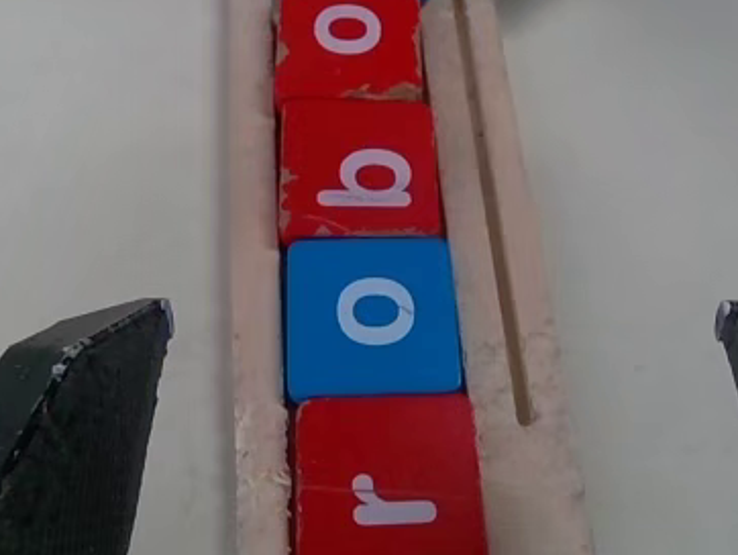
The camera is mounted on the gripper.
Between the spot at 107,486 and the wooden tray at 524,388, the one closer to the camera is the spot at 107,486.
Ranking the spot at 423,249 and the spot at 296,513 by depth, the farther comes out as the spot at 423,249.
Of the spot at 319,321 and the spot at 176,139, the shallower in depth is the spot at 319,321.
The spot at 451,354 sits 0.142 metres from the camera.
The distance of the wooden tray at 524,388 from the spot at 176,139 is about 0.090 metres.
The distance of the spot at 319,321 from the spot at 94,266 is about 0.049 metres.
The camera sees the spot at 94,266 at a depth of 0.160 metres.
